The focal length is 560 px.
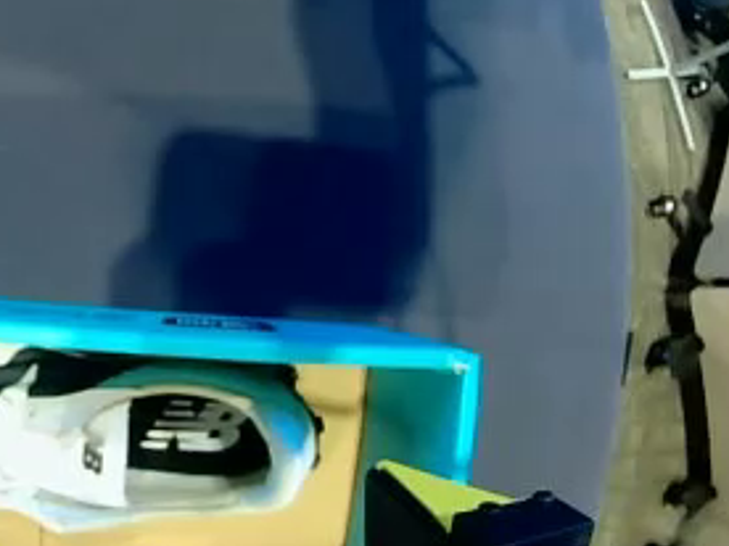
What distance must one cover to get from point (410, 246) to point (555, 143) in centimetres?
15.7

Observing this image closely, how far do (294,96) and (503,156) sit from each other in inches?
6.41

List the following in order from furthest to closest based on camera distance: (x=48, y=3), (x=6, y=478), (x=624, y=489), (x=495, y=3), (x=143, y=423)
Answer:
(x=624, y=489), (x=495, y=3), (x=48, y=3), (x=143, y=423), (x=6, y=478)

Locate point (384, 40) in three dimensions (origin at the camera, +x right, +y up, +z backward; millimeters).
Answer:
(23, 166, -386)

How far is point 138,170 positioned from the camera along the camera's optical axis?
0.332 m

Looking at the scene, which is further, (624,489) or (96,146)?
(624,489)

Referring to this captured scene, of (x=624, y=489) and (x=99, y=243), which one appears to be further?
(x=624, y=489)

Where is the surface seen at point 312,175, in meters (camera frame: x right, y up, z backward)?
(-0.033, 0.064, -0.366)

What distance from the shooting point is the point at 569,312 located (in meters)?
0.427

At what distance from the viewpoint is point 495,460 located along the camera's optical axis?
406 mm

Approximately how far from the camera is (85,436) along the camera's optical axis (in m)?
0.224

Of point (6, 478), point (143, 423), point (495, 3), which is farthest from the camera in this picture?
point (495, 3)

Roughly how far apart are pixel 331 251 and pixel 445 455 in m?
0.165

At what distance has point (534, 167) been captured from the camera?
42.0 centimetres

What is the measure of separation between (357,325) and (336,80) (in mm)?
167

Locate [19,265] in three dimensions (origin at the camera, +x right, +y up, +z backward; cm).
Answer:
(-21.7, 0.4, -30.7)

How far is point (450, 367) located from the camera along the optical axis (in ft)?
0.788

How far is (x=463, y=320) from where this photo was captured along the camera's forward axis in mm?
397

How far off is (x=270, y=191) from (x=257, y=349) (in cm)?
16.7

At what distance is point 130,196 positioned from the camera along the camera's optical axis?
1.083ft

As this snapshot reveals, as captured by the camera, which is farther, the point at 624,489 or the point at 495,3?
the point at 624,489

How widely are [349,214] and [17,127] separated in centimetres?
23.2

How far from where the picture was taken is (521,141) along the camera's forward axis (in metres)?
0.417
